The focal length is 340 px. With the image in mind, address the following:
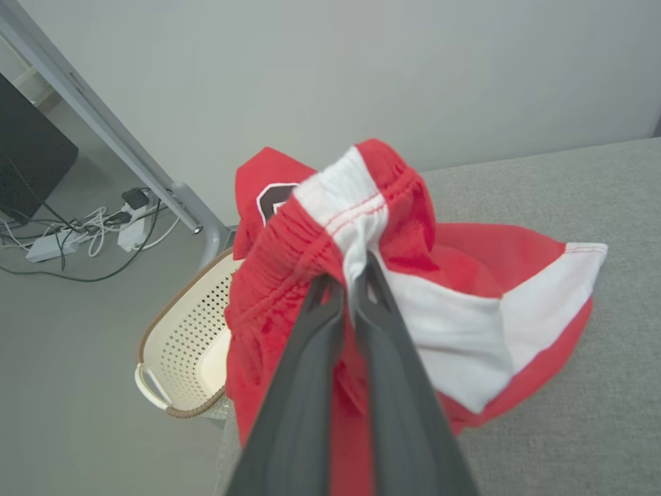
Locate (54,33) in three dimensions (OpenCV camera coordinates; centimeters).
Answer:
(-46.2, -35.8, 56.0)

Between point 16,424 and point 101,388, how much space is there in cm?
29.3

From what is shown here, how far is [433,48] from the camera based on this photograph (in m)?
0.48

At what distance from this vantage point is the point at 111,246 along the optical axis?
1271 mm

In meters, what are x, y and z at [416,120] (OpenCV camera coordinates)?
(0.153, -0.227, 0.584)

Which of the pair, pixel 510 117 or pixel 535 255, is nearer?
pixel 535 255

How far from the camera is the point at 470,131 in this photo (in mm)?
583

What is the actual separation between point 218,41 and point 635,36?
61.9 cm

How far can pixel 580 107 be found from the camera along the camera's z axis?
50.7 centimetres

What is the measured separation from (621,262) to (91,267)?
1.48 m

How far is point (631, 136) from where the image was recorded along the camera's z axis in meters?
0.53

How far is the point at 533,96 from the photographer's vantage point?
510 millimetres

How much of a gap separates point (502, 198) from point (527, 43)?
0.32 metres

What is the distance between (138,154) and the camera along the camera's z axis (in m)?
0.77

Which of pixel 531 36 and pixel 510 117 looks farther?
pixel 510 117

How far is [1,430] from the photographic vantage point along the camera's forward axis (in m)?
0.94

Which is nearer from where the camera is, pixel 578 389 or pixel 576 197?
pixel 578 389

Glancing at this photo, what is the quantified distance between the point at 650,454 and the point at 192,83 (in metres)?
0.72

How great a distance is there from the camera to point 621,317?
0.20m

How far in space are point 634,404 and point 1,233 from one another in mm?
2146

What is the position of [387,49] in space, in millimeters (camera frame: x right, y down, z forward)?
(88, -304, 496)

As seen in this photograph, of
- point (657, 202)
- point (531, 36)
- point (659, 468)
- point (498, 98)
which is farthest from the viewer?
point (498, 98)

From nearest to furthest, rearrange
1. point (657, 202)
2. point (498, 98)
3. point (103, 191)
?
point (657, 202) < point (498, 98) < point (103, 191)
